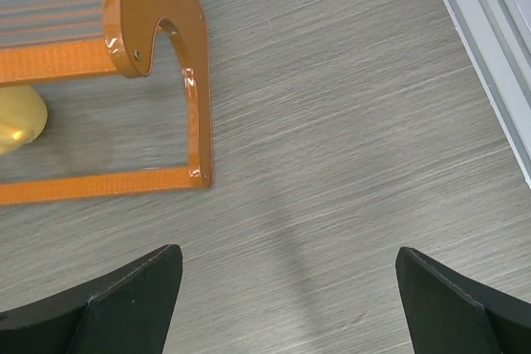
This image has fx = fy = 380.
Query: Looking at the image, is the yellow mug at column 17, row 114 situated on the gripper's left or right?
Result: Left
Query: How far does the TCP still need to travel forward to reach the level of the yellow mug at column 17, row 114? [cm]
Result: 19.4 centimeters
